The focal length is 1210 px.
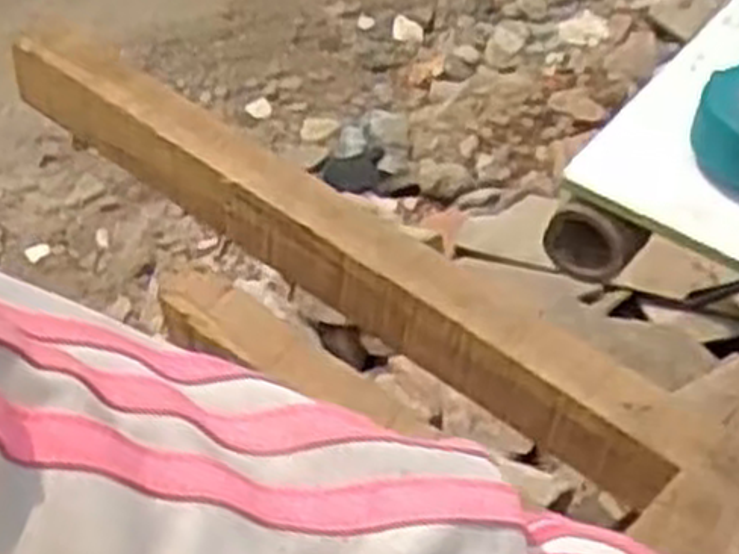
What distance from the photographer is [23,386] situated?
24.1 centimetres

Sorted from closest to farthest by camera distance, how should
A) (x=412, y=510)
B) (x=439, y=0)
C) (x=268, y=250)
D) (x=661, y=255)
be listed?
(x=412, y=510) → (x=268, y=250) → (x=661, y=255) → (x=439, y=0)

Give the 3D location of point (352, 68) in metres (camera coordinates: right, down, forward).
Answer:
(-0.032, -0.385, 2.238)

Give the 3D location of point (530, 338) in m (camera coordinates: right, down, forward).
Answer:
(0.085, 0.032, 0.645)

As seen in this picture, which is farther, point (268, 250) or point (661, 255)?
point (661, 255)

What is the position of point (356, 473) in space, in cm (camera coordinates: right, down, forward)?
(-0.3, 4.6, 28.4)

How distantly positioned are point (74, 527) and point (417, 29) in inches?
85.06

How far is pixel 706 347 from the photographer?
1.795 metres

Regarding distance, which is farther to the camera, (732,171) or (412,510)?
(732,171)

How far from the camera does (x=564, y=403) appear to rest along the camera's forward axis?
2.086ft

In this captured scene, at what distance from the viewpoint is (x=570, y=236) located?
0.682 metres

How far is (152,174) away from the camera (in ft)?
2.544

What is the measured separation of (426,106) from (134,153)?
57.33 inches

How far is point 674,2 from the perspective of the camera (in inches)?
93.90

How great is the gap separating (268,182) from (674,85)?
0.243 metres

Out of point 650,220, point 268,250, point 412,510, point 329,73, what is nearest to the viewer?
point 412,510

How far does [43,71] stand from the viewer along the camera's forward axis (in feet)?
2.616

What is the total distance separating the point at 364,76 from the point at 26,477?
6.678 ft

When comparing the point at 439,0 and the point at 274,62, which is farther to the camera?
the point at 439,0

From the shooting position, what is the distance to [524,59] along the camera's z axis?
229.2 cm

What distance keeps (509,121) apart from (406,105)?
0.189m

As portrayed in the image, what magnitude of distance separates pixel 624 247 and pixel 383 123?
1499 mm

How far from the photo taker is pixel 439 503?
0.284 metres
